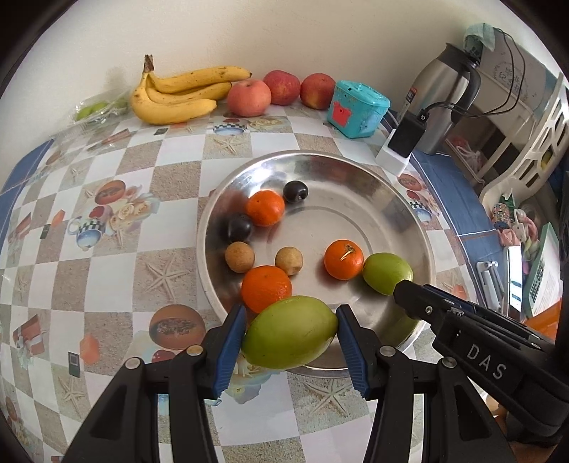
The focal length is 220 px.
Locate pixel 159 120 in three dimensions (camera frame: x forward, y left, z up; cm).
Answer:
(26.7, 21.3, 21.6)

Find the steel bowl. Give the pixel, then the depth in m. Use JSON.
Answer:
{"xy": [354, 166], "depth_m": 0.244}

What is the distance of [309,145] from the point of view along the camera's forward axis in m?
0.30

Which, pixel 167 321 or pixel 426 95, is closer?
pixel 167 321

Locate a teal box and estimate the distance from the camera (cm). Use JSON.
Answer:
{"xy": [357, 108], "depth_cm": 27.7}

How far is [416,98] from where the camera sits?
1.020ft

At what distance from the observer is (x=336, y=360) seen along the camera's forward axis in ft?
0.51

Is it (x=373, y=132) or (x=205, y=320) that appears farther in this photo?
(x=373, y=132)

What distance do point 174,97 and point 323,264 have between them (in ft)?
1.25

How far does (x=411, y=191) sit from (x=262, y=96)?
280 mm

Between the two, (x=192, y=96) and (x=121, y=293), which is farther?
(x=192, y=96)

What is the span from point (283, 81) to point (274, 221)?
296mm

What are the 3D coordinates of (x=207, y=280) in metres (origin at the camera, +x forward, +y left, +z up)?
(0.155, 0.060, -0.022)

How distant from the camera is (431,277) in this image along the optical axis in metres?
0.19

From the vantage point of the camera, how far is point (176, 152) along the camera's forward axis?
25.0cm

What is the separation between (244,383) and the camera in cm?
15.2

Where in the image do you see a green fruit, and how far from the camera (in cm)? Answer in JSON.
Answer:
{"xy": [387, 272], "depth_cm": 18.6}

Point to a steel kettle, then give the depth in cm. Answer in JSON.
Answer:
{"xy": [445, 96], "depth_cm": 27.2}

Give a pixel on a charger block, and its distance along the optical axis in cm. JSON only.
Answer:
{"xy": [402, 142], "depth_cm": 27.2}

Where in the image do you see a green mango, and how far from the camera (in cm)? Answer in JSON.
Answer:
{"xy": [289, 331], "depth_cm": 10.0}

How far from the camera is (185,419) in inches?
1.67

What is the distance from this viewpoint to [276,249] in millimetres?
213

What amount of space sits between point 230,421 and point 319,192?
0.26 metres
